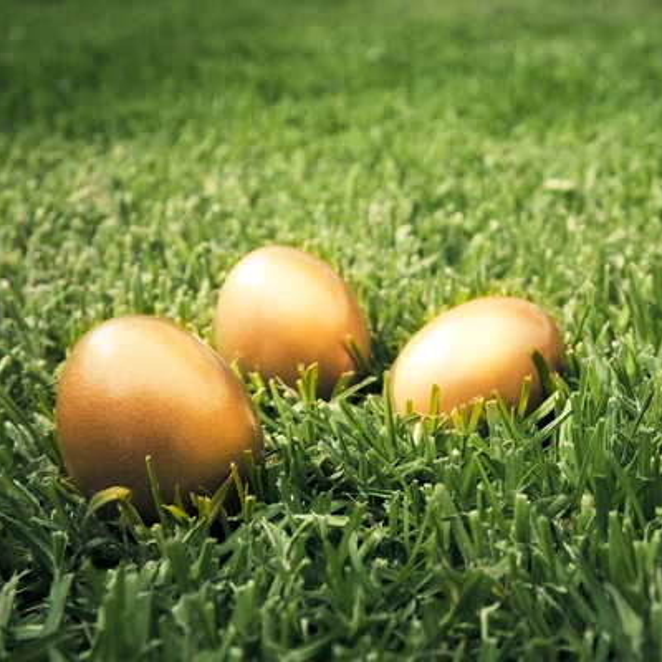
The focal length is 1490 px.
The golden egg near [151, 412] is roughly 4 cm across.
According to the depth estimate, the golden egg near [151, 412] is 34 cm from the camera.
